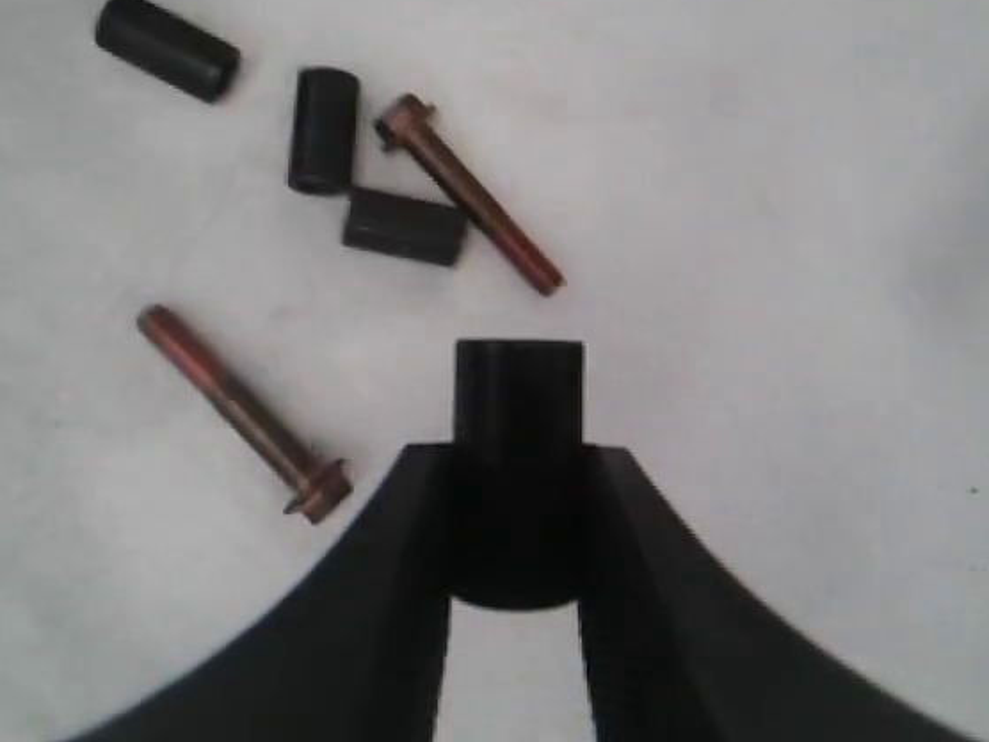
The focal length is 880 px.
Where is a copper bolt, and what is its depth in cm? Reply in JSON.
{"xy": [406, 129], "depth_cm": 23.3}
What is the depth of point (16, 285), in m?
0.218
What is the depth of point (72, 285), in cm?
22.1
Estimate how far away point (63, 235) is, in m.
0.221
